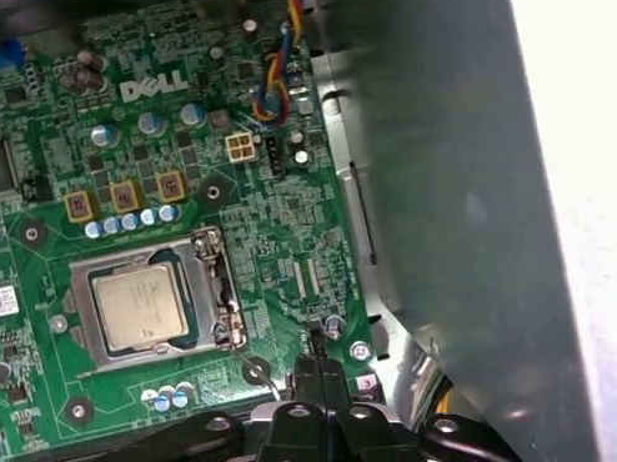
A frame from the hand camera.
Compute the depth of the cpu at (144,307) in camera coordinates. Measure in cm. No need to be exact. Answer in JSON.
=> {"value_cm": 20}
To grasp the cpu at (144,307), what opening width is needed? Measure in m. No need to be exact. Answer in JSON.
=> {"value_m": 0.03}
